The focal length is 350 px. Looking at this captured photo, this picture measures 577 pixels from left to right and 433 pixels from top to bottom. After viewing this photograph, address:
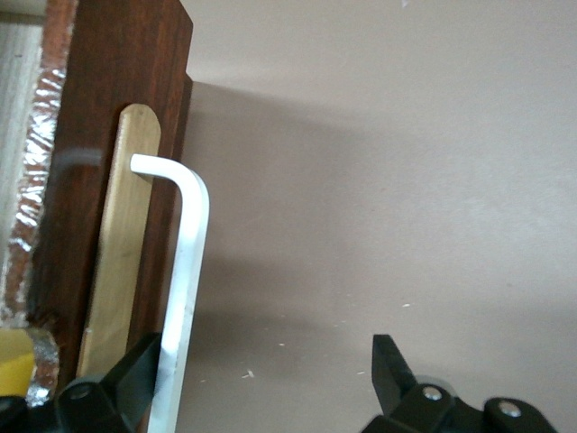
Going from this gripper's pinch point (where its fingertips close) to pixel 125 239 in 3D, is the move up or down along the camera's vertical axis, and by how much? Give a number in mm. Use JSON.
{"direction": "up", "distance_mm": 54}

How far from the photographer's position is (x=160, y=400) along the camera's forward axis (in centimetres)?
13.7

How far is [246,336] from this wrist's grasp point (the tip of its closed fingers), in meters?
0.125

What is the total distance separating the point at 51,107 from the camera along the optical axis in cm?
11.1

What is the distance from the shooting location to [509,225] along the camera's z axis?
0.257 meters

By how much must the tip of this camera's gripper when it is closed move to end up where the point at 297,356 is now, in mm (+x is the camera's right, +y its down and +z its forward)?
(15, 46, 112)

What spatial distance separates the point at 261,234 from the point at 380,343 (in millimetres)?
161

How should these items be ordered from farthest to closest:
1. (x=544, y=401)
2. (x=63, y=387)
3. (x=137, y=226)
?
1. (x=544, y=401)
2. (x=137, y=226)
3. (x=63, y=387)

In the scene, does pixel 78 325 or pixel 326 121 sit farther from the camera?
pixel 326 121

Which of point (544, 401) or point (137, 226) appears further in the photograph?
point (544, 401)

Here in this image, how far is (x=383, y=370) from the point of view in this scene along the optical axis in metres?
0.130

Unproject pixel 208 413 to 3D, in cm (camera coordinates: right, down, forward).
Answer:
(-6.8, 15.8, 28.5)

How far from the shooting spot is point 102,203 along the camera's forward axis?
5.33 inches

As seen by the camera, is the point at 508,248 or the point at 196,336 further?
the point at 196,336

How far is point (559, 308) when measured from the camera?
0.817ft

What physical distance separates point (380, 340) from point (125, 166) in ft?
0.413

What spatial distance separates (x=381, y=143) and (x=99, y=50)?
0.204 meters

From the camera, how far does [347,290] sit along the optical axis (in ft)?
0.895

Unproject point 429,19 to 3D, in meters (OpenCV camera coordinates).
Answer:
(0.108, -0.158, 0.272)

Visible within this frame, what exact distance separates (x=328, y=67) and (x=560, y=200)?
0.660 feet

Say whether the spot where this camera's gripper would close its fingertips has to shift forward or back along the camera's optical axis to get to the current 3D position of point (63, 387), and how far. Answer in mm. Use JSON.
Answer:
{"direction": "back", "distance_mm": 42}

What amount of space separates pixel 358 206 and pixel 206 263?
0.133 metres

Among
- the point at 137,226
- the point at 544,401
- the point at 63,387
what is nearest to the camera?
the point at 63,387

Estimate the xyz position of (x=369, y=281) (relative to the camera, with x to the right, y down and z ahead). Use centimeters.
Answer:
(6.0, 4.8, 27.1)

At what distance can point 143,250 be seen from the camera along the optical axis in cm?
16.6

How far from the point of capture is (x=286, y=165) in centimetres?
28.4

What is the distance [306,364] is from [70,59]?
9.71 inches
